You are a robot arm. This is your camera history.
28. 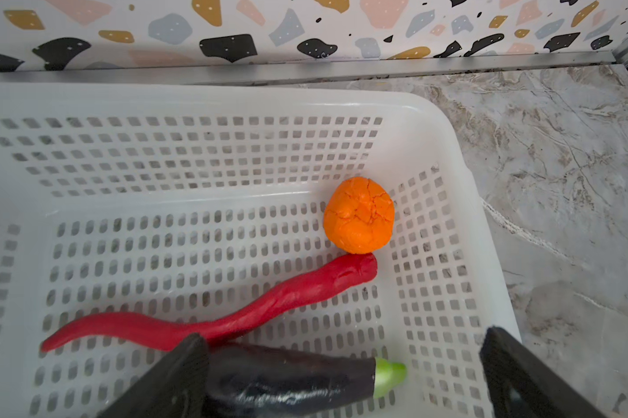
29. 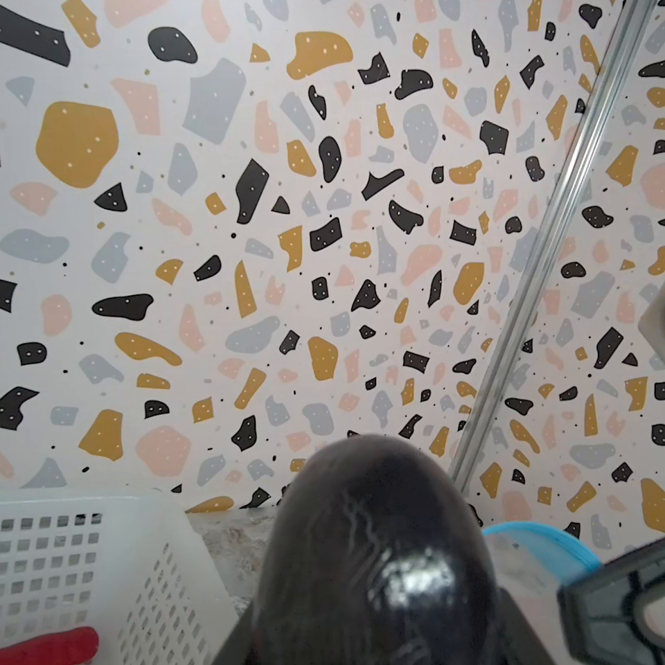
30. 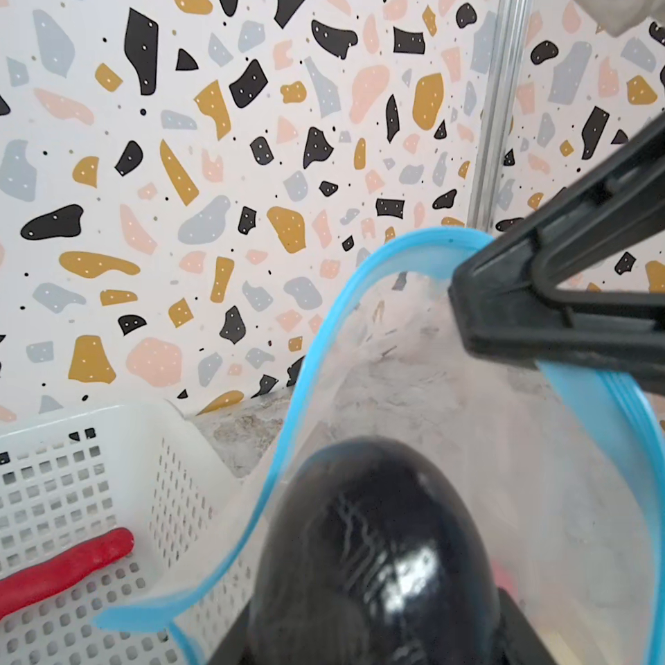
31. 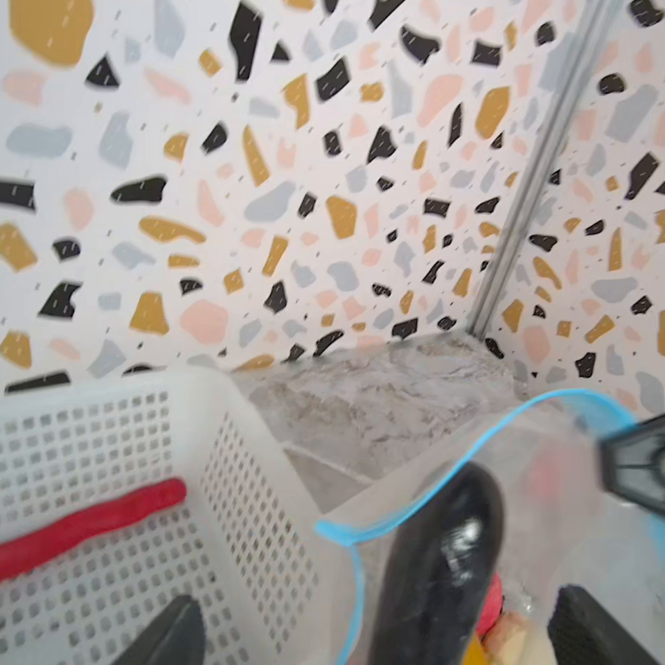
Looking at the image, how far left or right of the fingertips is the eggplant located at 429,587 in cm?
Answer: right 2.3
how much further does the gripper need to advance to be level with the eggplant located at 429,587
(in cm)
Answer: 6.5
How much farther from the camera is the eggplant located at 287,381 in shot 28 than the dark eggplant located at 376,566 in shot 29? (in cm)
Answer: 13.8
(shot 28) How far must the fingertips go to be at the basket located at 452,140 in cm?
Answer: 17.1
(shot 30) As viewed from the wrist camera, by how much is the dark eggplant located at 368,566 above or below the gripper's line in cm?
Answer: up 3.4
